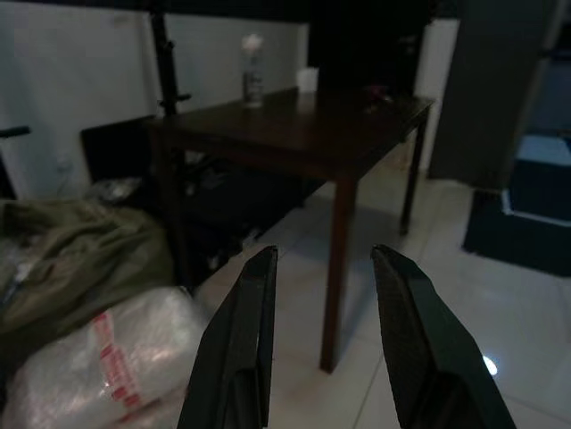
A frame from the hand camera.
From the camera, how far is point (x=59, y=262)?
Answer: Roughly 87.3 centimetres.
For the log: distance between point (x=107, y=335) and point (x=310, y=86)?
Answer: Roughly 126.6 centimetres.
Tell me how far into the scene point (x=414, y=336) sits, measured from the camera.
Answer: Roughly 7.8 centimetres.
